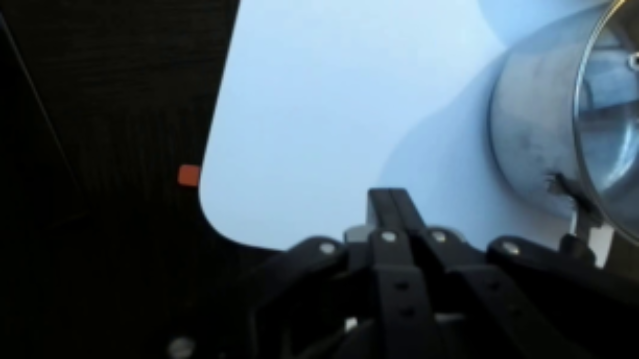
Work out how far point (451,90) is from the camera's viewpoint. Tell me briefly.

The camera sees point (451,90) at a depth of 34.5 cm.

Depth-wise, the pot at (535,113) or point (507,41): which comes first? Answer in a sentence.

Comparing the pot at (535,113) with point (507,41), the nearer to the camera is the pot at (535,113).

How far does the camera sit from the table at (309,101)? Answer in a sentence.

The image puts the table at (309,101) at a depth of 31.1 cm.

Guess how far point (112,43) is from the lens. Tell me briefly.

Along the camera's viewing axis, point (112,43) is 97.5 cm out.

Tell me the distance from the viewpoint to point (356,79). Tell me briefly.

Looking through the camera, point (356,79) is about 32.0 cm away.

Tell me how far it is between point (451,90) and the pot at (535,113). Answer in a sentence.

The vector from point (451,90) to the pot at (535,113) has a length of 7.6 cm.

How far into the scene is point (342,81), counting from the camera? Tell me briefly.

The range from the camera to point (342,81) is 31.7 cm.

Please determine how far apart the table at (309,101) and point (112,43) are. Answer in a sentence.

The direct distance between the table at (309,101) and point (112,43) works out to 84.7 cm.

